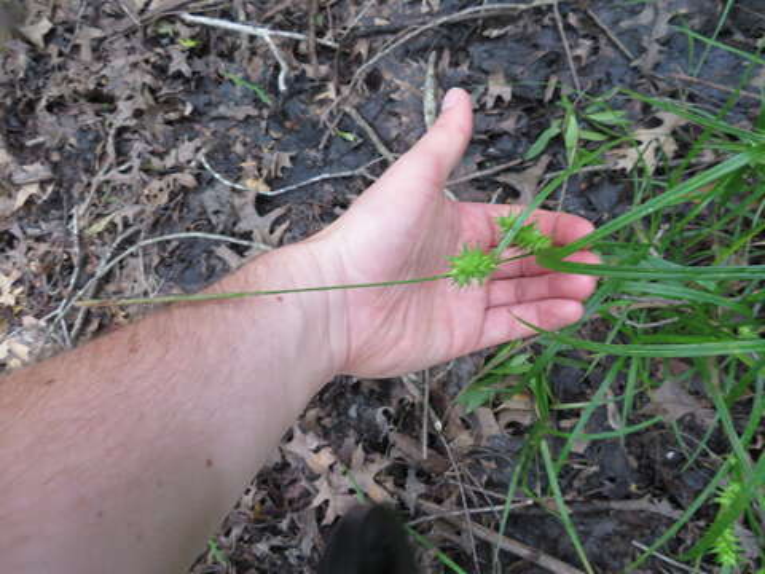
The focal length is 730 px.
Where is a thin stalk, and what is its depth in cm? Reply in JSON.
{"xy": [266, 292], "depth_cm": 42.0}
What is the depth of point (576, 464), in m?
0.552
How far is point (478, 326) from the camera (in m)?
0.555
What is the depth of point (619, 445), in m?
0.548
